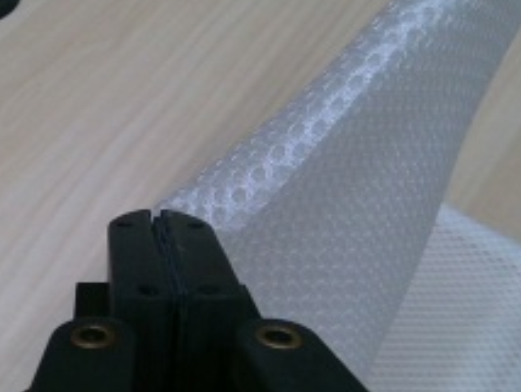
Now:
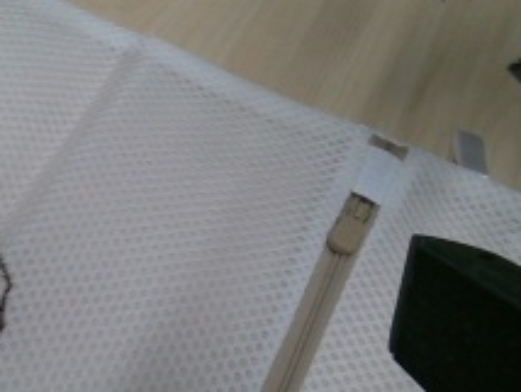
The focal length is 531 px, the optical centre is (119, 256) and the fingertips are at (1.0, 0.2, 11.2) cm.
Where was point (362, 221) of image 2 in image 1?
out of view
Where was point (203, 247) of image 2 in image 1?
[418, 369]
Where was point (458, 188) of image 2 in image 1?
out of view
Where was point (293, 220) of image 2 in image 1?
[502, 355]
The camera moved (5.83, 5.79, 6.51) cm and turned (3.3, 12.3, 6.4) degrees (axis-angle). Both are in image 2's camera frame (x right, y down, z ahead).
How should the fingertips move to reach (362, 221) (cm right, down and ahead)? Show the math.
Same point in image 1: out of view, so can't triangulate
Estimated depth ≈ 20.8 cm
Right of the camera = (x - centre x) · depth / focal length = (362 - 119) · 20.8 / 531 = 9.5 cm
Down from the camera = (y - centre y) · depth / focal length = (221 - 256) · 20.8 / 531 = -1.4 cm
Offset = (right, down, depth) - fingertips = (9.5, -1.4, 20.8) - (1.0, 0.2, 11.2) = (8.5, -1.6, 9.6) cm
Between the fingers? no
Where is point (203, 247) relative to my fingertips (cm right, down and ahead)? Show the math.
Same point in image 1: (418, 369)
Lens distortion: small
With the camera's turn undone = (418, 369) rotated by (-3.3, -12.3, -6.4) degrees = (296, 364)
Disparity in y = 364 - 247 = 117 px
Pixels from centre = 364 - 256 = 108 px
Depth = (focal length · move down - pixels from centre · move ahead) / disparity = (531 · 5.79 - 108 · 6.51) / 117 = (3074.49 - 703.08) / 117 = 2371.41 / 117 = 20.3 cm
Right of the camera = (x - centre x) · depth / focal length = (203 - 119) · 20.3 / 531 = 3.2 cm
Down from the camera = (y - centre y) · depth / focal length = (247 - 256) · 20.3 / 531 = -0.3 cm
Offset = (right, down, depth) - fingertips = (3.2, -0.3, 20.3) - (1.0, 0.2, 11.2) = (2.2, -0.5, 9.1) cm
Between the fingers? no
